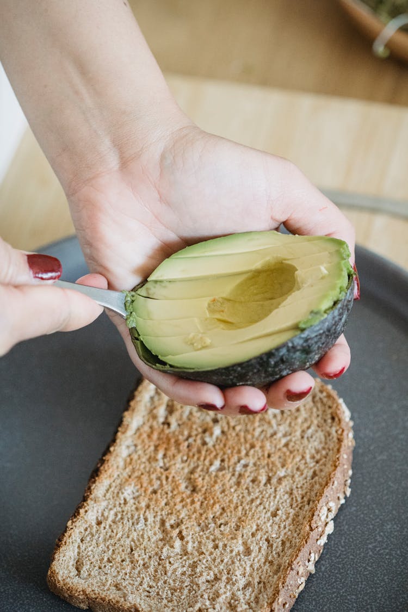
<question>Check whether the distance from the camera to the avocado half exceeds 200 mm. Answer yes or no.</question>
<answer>Yes.</answer>
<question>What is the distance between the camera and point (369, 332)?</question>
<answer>516 mm.</answer>
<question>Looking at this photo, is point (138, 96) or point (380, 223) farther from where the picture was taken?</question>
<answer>Point (380, 223).</answer>
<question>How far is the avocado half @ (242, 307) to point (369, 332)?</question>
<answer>123 mm.</answer>
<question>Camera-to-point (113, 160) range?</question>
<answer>480 mm.</answer>
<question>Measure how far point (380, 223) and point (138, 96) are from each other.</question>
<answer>186 mm.</answer>
